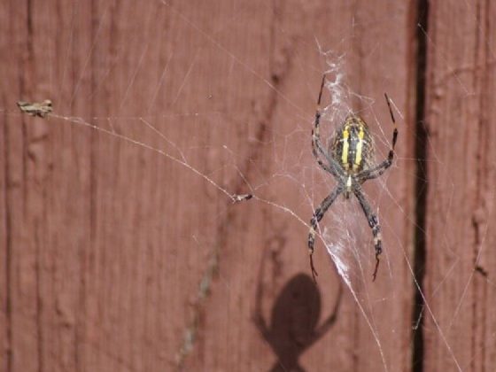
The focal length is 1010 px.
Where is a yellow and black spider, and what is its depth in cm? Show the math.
Location: (349, 169)
Edges: (324, 77), (374, 279)
Size in the image = √((374 - 324)² + (279 - 77)²) = 208 px
Real size ≈ 4.7 cm
Depth = focal length · real size / size in the image = 1010 · 4.7 / 208 = 22.8 cm
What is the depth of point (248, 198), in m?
0.19
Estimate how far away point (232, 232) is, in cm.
18.7
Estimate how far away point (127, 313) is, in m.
0.19
